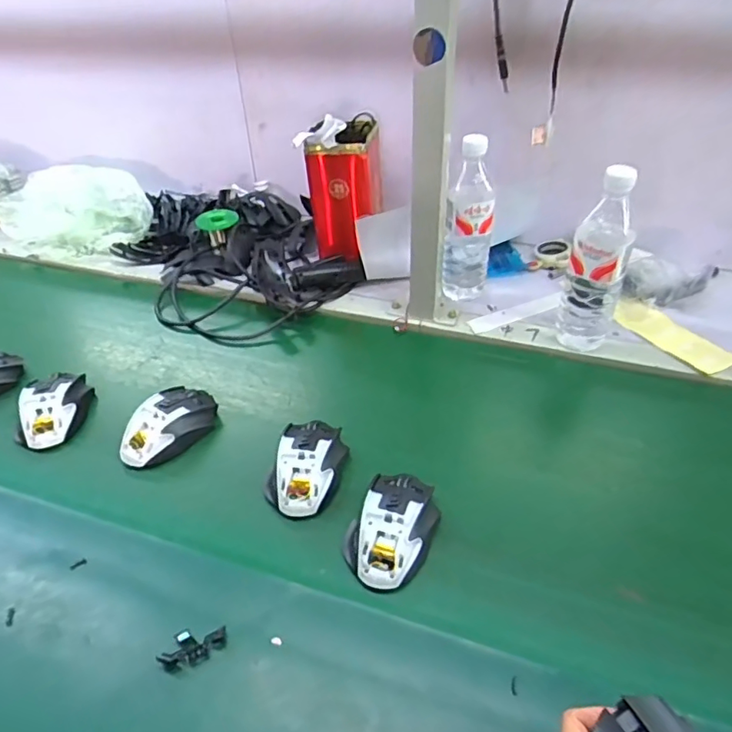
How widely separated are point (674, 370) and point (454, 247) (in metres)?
0.321

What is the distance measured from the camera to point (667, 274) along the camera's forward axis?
0.753 metres

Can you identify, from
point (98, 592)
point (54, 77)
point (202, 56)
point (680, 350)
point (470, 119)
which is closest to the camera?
point (98, 592)

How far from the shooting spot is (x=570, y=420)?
28.00 inches

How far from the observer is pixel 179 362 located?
2.417 feet

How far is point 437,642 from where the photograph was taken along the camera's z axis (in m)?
0.435

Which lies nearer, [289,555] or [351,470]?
[289,555]

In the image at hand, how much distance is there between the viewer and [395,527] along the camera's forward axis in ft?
1.611

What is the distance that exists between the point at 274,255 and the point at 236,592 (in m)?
0.504

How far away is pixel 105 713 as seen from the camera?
40.4 cm

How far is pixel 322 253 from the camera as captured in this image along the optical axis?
88.5 centimetres

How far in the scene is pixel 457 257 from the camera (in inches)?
30.44

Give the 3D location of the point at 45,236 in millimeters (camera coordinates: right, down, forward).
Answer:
(-571, -231, 979)

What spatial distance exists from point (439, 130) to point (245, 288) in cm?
36.5

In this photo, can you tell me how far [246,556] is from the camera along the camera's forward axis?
0.506m

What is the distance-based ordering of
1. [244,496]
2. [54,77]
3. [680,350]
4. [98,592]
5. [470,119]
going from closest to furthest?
[98,592] → [244,496] → [680,350] → [470,119] → [54,77]

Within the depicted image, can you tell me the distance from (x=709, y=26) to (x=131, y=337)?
877 millimetres

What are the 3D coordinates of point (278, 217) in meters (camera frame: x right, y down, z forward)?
(-0.154, -0.262, 0.967)

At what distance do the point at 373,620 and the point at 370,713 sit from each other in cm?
6.8

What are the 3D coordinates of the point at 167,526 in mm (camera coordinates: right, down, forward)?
(-194, 156, 535)

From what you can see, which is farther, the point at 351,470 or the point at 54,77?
the point at 54,77

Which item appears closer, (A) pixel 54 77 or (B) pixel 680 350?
(B) pixel 680 350

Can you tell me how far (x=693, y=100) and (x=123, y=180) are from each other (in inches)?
37.37
